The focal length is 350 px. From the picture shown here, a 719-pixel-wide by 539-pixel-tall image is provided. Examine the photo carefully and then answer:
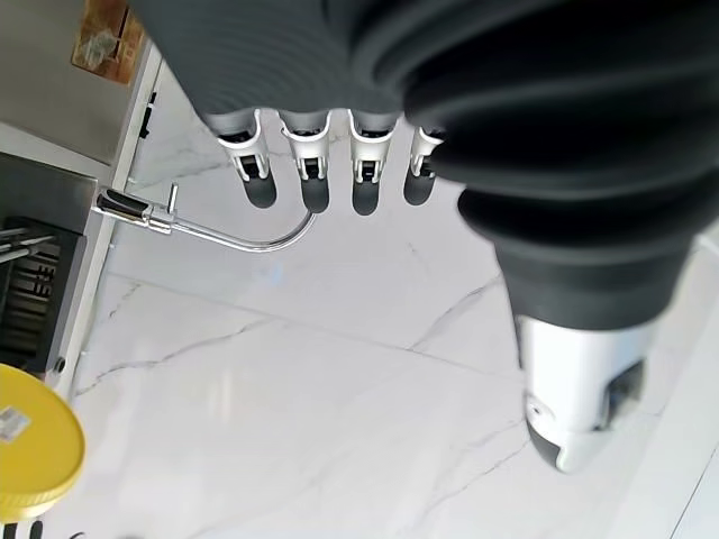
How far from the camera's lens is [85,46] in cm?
45.6

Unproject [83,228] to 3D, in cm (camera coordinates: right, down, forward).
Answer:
(-37.6, -8.5, 46.3)

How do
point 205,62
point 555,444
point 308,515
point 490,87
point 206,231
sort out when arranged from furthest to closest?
point 308,515, point 206,231, point 555,444, point 205,62, point 490,87

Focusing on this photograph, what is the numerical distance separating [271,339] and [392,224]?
0.36 metres

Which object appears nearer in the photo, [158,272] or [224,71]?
[224,71]

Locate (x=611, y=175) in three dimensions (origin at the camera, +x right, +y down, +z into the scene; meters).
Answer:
(0.033, -0.016, 0.047)

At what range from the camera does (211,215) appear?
0.65 m

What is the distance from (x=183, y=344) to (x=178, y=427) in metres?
0.18

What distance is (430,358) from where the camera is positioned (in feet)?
2.85

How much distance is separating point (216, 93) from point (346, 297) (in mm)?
688

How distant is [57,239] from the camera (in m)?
0.44

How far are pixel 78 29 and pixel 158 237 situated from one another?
12.00 inches

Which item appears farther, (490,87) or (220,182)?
(220,182)

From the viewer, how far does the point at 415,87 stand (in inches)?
2.55

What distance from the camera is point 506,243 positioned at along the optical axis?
2.47 inches

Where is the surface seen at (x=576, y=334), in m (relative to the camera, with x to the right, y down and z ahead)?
(0.040, 0.008, 0.066)

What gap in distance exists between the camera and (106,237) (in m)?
0.59

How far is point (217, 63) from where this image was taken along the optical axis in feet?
0.23

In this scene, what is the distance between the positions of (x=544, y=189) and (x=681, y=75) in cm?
1.9

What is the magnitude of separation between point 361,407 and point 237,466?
0.971 ft

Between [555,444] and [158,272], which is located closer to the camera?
[555,444]

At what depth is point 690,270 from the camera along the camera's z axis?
989 mm

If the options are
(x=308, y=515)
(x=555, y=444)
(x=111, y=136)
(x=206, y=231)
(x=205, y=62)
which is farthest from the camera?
(x=308, y=515)
